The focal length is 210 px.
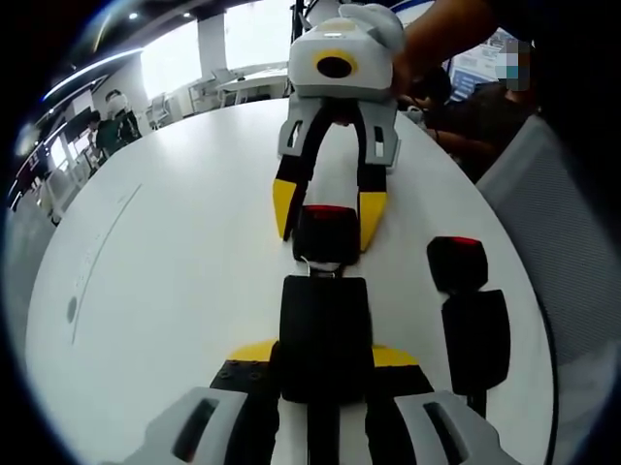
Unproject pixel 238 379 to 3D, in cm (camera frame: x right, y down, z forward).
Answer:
(-3.3, 5.3, 6.6)

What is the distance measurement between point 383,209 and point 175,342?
0.224 m

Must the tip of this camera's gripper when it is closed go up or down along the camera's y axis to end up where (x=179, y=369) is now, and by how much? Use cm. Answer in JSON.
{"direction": "down", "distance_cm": 3.1}

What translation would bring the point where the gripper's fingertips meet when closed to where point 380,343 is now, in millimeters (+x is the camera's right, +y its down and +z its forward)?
(37, 6, 8)

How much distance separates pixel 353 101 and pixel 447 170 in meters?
0.214

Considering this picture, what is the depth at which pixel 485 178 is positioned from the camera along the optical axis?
23.4 cm

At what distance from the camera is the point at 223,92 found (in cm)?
145.3

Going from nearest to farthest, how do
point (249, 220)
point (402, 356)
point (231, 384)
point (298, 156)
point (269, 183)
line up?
point (231, 384), point (402, 356), point (298, 156), point (249, 220), point (269, 183)

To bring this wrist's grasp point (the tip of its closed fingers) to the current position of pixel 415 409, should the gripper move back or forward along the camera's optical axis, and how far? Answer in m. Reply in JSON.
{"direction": "back", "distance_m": 0.070}

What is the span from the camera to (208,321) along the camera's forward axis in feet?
0.427

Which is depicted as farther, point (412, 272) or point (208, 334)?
point (412, 272)

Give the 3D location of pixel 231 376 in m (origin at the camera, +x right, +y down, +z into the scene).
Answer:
(-0.037, 0.053, 0.068)

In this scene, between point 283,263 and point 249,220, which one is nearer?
point 283,263

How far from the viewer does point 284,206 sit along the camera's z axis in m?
0.160

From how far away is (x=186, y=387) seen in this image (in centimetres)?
9.8

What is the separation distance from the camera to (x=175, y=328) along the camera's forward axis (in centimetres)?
12.3

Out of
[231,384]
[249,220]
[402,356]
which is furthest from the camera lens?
[249,220]

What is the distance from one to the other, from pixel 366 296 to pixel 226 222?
15.1 cm

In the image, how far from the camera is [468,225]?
0.192 metres

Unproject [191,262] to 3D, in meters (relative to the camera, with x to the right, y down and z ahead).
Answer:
(-0.116, 0.013, 0.161)

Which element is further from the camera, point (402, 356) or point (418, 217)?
point (418, 217)

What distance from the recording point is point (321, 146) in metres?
0.283

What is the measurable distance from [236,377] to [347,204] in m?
0.178

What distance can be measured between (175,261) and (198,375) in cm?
10.9

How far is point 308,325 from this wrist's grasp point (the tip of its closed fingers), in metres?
0.025

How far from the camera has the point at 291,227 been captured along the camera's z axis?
175 mm

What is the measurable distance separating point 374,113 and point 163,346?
0.826 feet
